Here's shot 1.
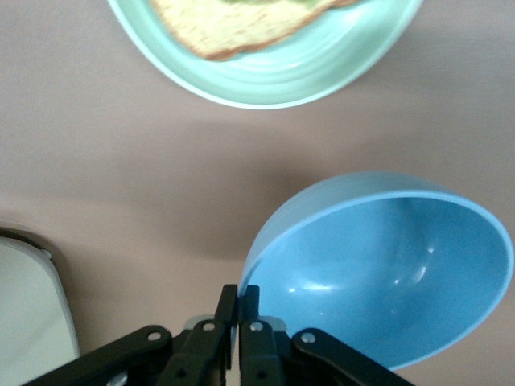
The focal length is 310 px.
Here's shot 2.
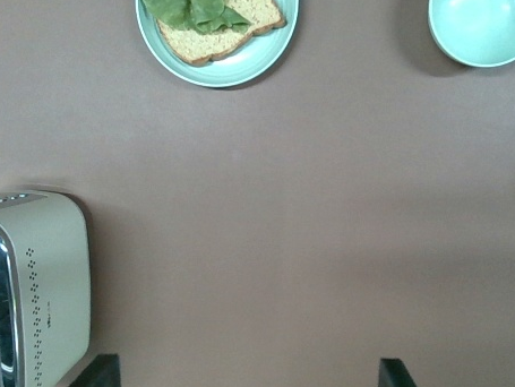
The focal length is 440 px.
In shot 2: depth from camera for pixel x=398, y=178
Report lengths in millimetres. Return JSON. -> {"result_mm": 565}
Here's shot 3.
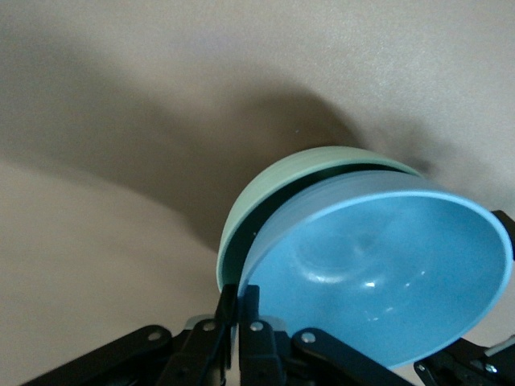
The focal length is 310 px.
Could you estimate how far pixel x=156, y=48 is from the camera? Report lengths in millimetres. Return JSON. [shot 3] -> {"result_mm": 154}
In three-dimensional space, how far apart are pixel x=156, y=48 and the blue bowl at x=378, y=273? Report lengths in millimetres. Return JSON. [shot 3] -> {"result_mm": 180}
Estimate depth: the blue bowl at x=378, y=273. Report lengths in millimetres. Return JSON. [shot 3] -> {"result_mm": 195}
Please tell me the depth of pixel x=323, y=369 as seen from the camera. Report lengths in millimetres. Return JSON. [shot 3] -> {"result_mm": 98}
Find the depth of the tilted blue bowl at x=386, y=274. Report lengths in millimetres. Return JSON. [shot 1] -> {"result_mm": 198}
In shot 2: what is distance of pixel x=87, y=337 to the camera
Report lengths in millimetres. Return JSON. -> {"result_mm": 606}
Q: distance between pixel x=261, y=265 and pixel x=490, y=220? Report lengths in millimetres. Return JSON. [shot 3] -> {"result_mm": 109}
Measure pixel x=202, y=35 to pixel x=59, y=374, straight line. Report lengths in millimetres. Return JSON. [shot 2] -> {"result_mm": 450}
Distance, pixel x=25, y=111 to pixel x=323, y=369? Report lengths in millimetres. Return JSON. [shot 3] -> {"result_mm": 189}
